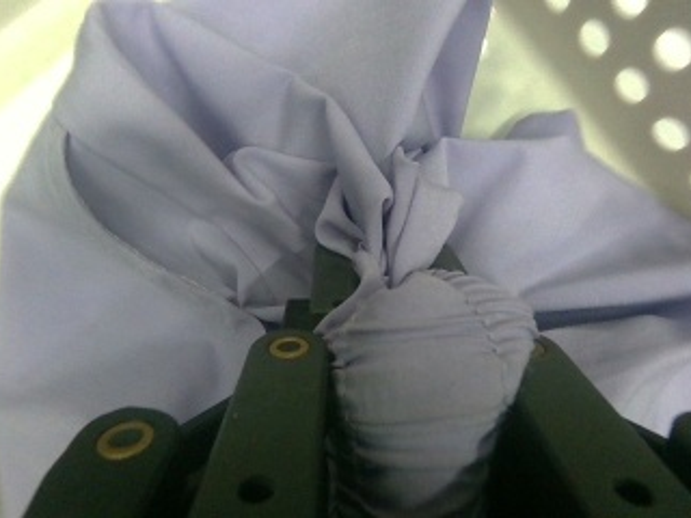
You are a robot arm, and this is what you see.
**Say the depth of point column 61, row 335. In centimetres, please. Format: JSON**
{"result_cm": 13.2}

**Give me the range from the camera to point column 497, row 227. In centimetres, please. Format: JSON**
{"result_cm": 15.2}

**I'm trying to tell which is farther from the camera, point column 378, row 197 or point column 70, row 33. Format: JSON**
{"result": "point column 70, row 33"}

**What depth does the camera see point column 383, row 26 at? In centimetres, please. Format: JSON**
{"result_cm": 13.8}

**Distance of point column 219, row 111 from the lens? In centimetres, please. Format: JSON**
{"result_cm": 14.0}

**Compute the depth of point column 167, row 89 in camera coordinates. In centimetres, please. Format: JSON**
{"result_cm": 13.6}

